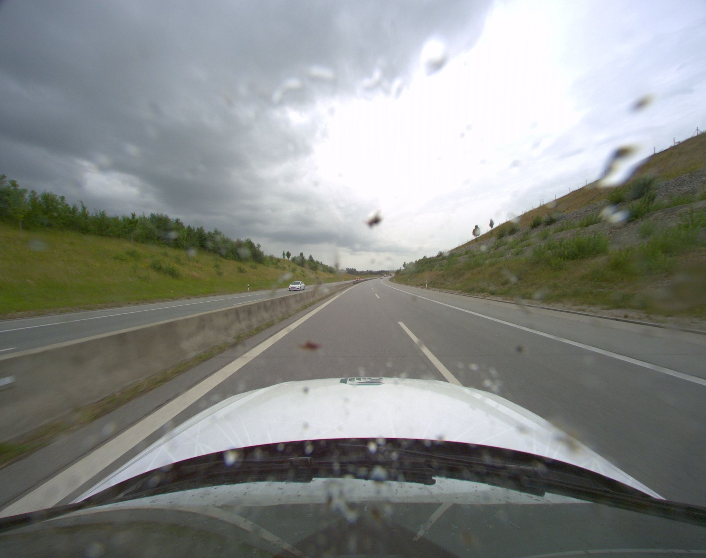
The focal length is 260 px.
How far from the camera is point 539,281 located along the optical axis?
59.3 ft

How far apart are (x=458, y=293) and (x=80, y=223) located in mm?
43617

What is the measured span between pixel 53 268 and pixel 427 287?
38.2m

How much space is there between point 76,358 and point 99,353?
282 mm

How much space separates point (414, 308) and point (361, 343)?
779 cm

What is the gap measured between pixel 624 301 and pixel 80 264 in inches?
1472

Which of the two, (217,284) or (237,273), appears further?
(237,273)

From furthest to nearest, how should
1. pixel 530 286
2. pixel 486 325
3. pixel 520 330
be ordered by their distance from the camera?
pixel 530 286, pixel 486 325, pixel 520 330

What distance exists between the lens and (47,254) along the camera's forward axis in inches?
884

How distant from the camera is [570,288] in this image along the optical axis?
14333 mm

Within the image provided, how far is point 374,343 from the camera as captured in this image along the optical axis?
20.3 ft

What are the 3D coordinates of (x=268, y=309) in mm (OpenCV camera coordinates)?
(-3338, 1194, 9924)

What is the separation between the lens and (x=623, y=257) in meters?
13.8

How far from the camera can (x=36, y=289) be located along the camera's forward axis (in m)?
16.8

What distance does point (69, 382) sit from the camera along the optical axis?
10.2 feet

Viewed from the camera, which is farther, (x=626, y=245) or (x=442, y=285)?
(x=442, y=285)

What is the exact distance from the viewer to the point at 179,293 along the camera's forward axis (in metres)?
27.1

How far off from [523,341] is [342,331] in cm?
462

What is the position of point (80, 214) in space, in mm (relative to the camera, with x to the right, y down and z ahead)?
(-32892, -7344, 31329)

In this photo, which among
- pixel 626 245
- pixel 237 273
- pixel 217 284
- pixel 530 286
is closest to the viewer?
pixel 626 245

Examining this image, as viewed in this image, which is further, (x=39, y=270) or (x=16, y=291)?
(x=39, y=270)

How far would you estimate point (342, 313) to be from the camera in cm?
1186

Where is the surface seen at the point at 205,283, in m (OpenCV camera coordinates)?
(-19.87, 0.77, 34.39)
